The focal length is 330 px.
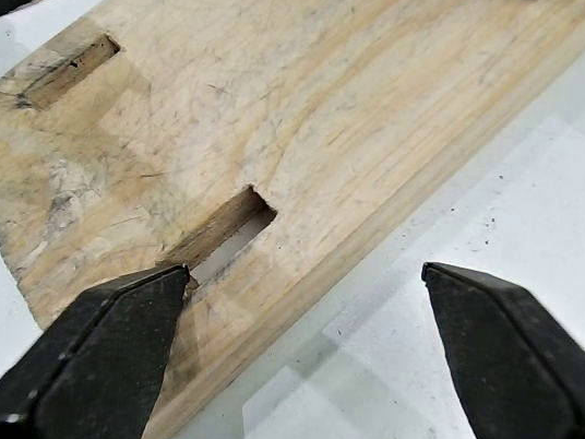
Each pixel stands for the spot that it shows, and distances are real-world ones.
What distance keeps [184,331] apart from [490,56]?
0.407ft

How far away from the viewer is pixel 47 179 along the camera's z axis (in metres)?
0.116

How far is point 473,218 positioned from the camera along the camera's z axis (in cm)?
11.1

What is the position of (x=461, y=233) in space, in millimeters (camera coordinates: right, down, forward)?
(57, 5, 110)

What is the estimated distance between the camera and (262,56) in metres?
0.121

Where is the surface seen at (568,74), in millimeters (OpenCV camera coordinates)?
(103, -54, 124)

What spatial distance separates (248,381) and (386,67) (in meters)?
0.112

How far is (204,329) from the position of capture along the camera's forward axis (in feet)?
0.298

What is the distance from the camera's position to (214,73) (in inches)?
4.78

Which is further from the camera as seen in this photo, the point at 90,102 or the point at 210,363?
the point at 90,102

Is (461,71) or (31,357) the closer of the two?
(31,357)

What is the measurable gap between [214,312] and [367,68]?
91mm

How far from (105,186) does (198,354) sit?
0.064 m

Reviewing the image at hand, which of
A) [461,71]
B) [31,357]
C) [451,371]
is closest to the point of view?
[31,357]

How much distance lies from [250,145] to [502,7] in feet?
0.308

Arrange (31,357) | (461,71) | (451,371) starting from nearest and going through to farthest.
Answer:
1. (31,357)
2. (451,371)
3. (461,71)

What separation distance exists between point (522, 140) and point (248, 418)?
13.4 centimetres

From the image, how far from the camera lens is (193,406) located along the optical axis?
3.86 inches

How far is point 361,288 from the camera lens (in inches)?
4.34

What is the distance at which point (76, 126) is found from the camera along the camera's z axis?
4.88 inches

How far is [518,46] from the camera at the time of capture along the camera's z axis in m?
0.106

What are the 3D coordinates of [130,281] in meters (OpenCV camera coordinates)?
(-0.038, 0.015, 0.079)

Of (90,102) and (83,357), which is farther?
(90,102)
